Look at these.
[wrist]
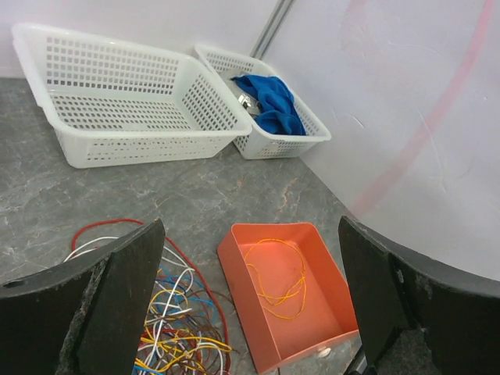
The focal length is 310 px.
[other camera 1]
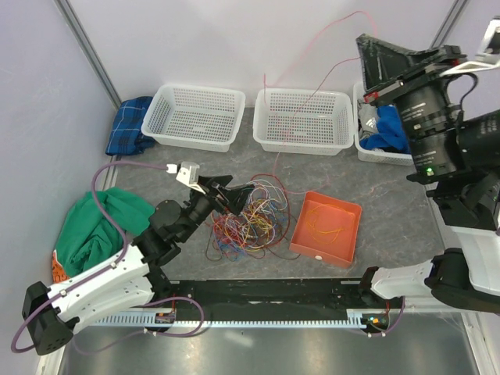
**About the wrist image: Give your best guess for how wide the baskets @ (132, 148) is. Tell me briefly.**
Just about 34 cm.

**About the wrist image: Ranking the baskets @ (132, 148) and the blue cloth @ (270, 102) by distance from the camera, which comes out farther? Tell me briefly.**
the blue cloth

